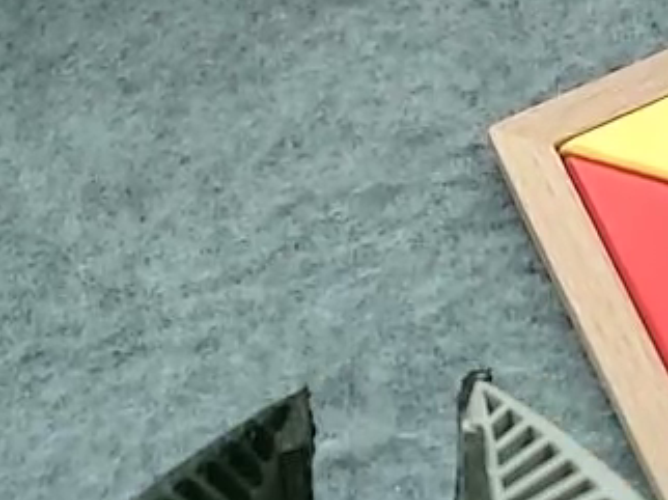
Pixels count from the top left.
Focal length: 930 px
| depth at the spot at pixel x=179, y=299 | 20cm |
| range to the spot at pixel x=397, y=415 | 17cm |
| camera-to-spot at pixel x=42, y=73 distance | 23cm |
